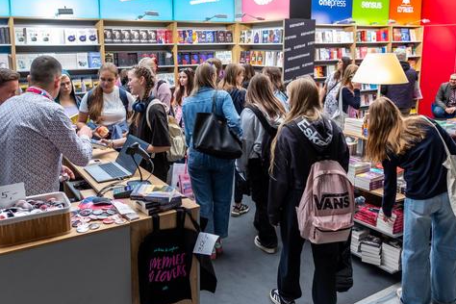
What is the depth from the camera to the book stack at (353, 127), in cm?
411.3
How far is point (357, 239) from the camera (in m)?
3.482
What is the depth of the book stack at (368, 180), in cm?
357.0
